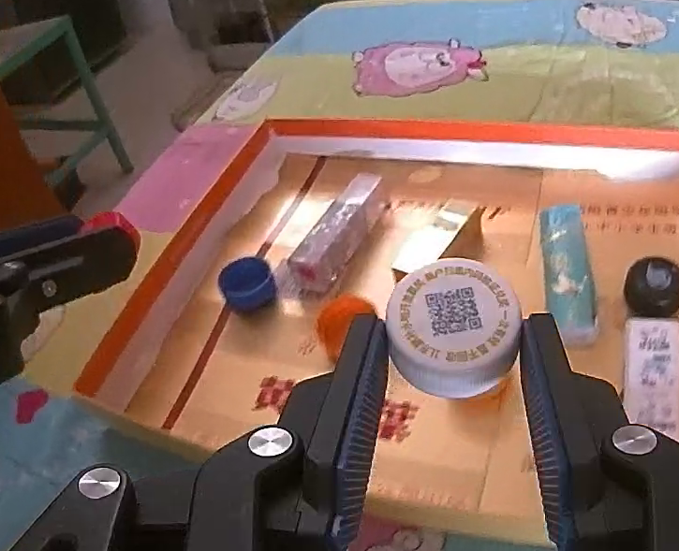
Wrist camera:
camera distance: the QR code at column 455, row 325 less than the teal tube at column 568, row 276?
Yes.
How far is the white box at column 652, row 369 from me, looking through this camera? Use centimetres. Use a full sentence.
In this image, the depth of the white box at column 652, row 369 is roughly 21.0 centimetres.
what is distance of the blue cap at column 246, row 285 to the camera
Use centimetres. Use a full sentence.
The distance from the camera to the blue cap at column 246, row 285 is 30.2 centimetres.
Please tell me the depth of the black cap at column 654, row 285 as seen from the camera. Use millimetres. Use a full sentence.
The black cap at column 654, row 285 sits 234 millimetres from the camera.
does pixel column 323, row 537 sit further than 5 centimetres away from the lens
Yes.
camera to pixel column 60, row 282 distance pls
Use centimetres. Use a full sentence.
The z-distance from the camera to pixel column 60, row 282 is 16.0 centimetres.
